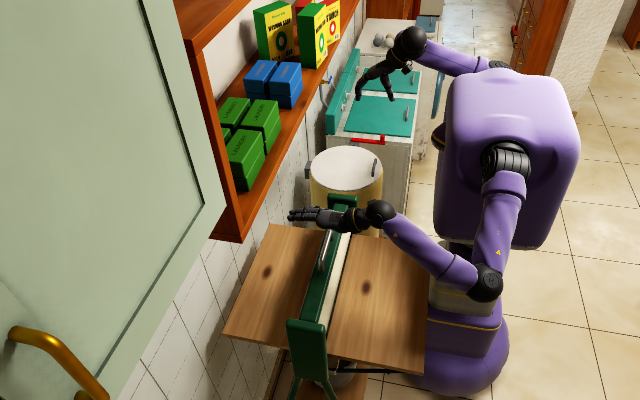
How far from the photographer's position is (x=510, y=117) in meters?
1.18

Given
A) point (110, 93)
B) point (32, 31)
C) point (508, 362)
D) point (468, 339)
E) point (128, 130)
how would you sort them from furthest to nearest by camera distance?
point (508, 362) → point (468, 339) → point (128, 130) → point (110, 93) → point (32, 31)

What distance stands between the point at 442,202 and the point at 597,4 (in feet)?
8.81

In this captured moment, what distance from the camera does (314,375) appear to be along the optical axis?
1.19m

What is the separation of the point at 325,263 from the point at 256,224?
451 millimetres

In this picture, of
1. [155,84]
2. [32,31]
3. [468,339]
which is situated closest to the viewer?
[32,31]

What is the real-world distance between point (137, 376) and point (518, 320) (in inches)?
78.63

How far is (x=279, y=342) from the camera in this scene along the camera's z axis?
3.897ft

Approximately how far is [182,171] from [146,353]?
2.142 feet

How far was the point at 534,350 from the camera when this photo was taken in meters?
2.16

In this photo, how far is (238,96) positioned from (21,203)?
2.980ft

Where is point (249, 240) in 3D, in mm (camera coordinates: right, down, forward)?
(-248, 142, 1515)

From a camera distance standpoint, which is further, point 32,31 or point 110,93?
point 110,93

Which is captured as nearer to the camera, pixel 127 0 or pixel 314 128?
pixel 127 0

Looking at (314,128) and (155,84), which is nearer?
(155,84)

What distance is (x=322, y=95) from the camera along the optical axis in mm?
2172

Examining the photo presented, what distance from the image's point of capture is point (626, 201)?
2899 mm

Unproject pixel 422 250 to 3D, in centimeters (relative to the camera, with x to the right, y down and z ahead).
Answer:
(23.7, 11.7, 99.7)

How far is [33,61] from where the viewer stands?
279 millimetres

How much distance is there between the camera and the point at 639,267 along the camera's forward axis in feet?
8.21

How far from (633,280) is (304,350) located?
2.25m

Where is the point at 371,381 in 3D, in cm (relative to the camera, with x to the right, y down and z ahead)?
(24.9, 87.7, 208.3)

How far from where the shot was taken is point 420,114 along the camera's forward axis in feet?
9.94
